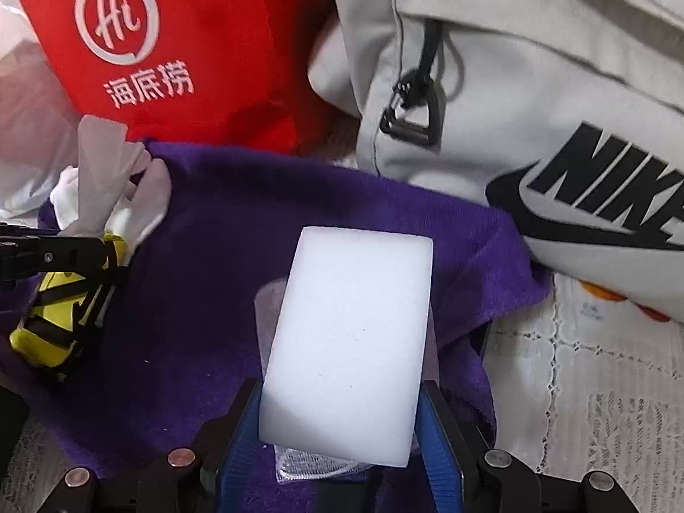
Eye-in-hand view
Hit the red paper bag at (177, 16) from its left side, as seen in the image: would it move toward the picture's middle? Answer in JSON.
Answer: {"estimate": "yes"}
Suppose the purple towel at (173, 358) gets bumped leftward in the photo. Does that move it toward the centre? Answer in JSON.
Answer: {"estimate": "no"}
